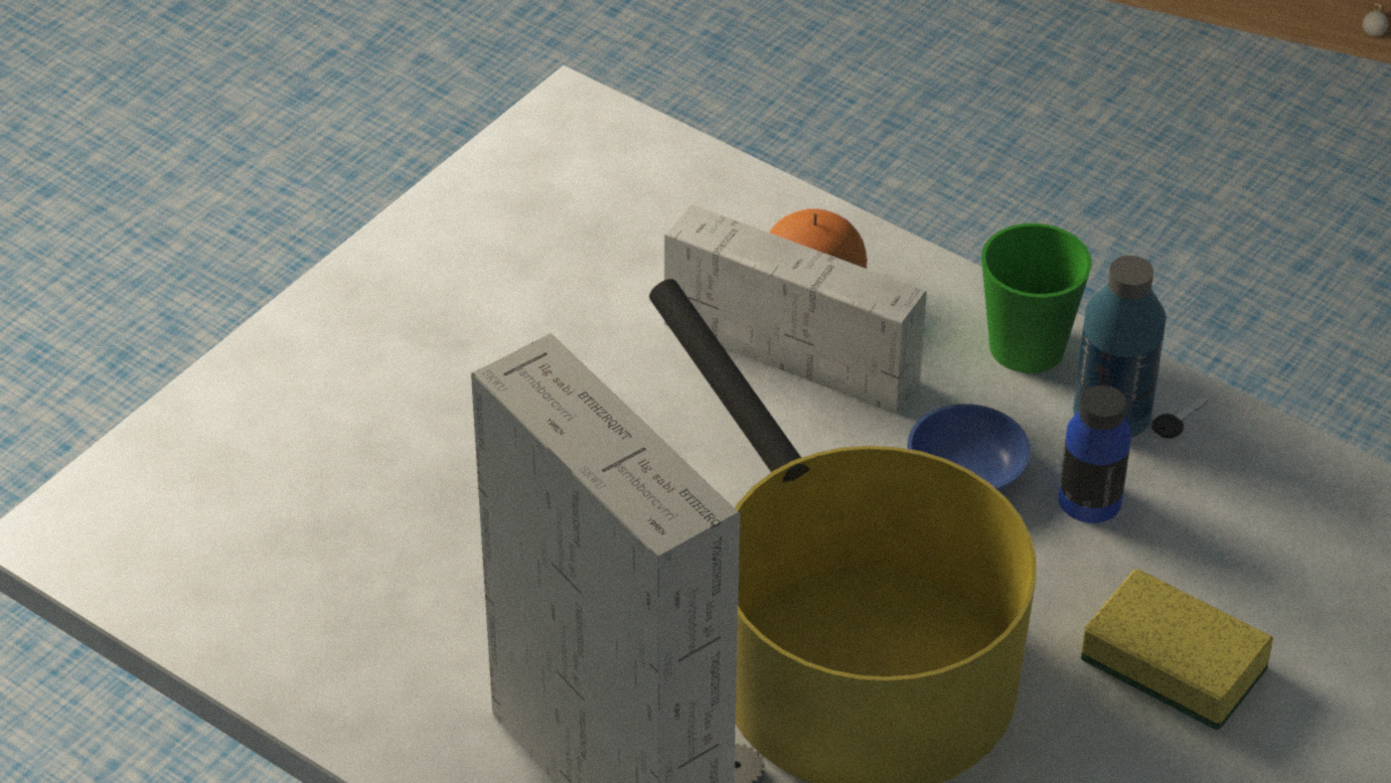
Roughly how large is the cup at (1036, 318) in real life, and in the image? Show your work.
Physical size: about 10.6 cm
Endpoints: (1036, 224), (1036, 372)
Apparent size = 372 - 224 = 148 px
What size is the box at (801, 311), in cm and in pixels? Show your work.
Physical size: about 19.7 cm
Endpoints: (664, 260), (921, 356)
Apparent size = sqrt((921 - 664)^2 + (356 - 260)^2) = 274 px
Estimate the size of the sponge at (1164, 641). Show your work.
Physical size: about 11.0 cm
Endpoints: (1101, 608), (1252, 688)
Apparent size = sqrt((1252 - 1101)^2 + (688 - 608)^2) = 171 px
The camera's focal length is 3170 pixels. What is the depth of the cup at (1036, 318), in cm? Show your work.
Distance = focal length * physical size / apparent size = 3170 * 10.6 / 148 = 227.0 cm
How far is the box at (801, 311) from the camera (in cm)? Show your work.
Distance = focal length * physical size / apparent size = 3170 * 19.7 / 274 = 227.9 cm
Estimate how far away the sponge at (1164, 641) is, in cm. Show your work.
Distance = focal length * physical size / apparent size = 3170 * 11.0 / 171 = 203.9 cm
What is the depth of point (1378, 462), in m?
2.22
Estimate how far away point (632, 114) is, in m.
2.48
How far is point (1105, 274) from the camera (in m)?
3.42
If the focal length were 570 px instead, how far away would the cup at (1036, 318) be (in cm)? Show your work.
Distance = focal length * physical size / apparent size = 570 * 10.6 / 148 = 40.8 cm
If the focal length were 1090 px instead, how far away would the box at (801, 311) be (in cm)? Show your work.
Distance = focal length * physical size / apparent size = 1090 * 19.7 / 274 = 78.4 cm
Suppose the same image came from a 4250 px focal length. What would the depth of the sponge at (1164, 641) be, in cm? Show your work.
Distance = focal length * physical size / apparent size = 4250 * 11.0 / 171 = 273.4 cm
